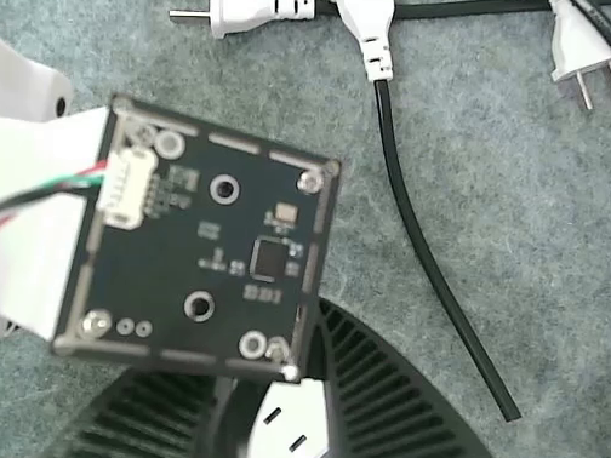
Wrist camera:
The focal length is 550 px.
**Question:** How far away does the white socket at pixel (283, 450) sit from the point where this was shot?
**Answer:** 181 mm.

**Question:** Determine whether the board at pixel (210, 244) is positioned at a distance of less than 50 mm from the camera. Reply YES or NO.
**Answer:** NO.

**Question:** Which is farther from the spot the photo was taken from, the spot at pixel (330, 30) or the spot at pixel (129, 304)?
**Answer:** The spot at pixel (330, 30).

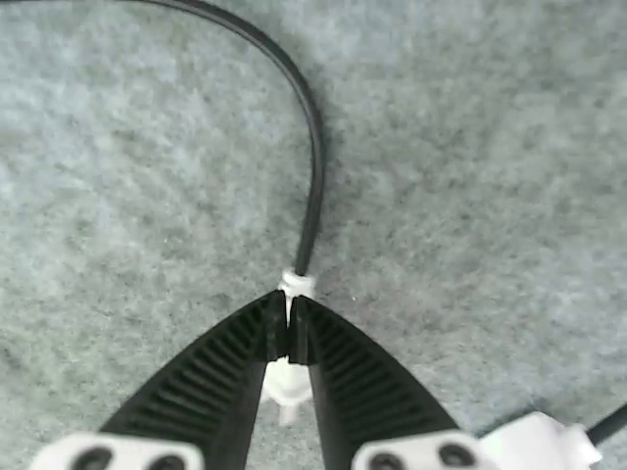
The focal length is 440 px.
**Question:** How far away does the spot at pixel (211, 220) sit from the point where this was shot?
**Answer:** 128 mm.

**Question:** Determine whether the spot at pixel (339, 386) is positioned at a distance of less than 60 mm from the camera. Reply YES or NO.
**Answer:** NO.

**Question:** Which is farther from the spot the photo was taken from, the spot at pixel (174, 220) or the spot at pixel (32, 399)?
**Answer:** The spot at pixel (32, 399).

